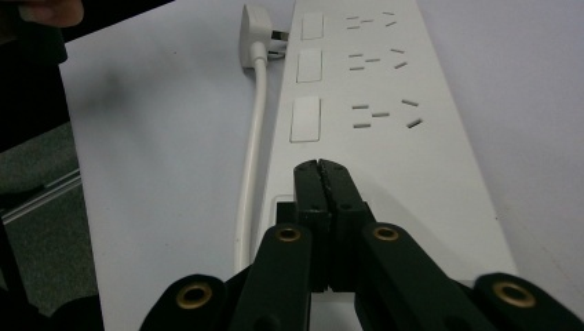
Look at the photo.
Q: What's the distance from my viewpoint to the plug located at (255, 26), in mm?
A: 198 millimetres.
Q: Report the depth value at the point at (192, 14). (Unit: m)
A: 0.307 metres, roughly.
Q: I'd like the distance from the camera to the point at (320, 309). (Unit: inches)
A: Its depth is about 3.6 inches.
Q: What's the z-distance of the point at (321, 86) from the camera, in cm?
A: Estimated at 16.2 centimetres.
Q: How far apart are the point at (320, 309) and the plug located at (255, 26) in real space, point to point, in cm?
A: roughly 17.6 centimetres
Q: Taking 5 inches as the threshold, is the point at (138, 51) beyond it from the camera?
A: yep
